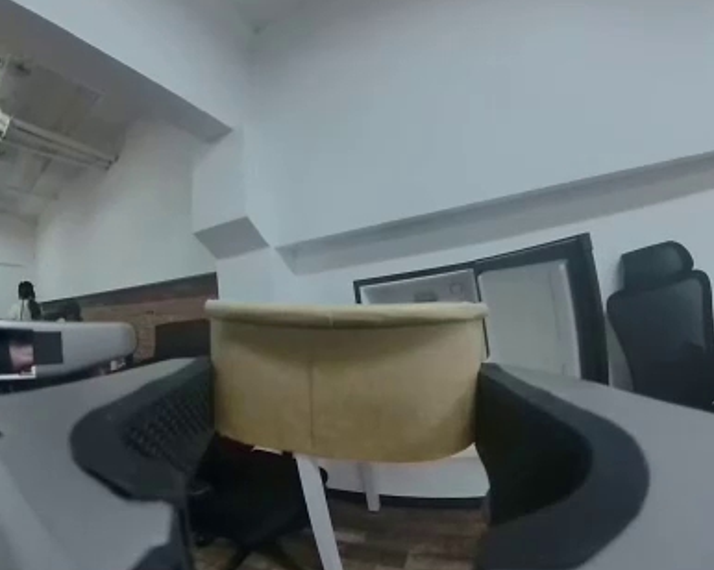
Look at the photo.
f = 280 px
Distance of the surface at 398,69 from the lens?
44.3 inches.
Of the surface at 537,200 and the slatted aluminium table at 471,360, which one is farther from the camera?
I can't find the slatted aluminium table in this picture.
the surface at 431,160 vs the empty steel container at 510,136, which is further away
There isn't an empty steel container in this view.
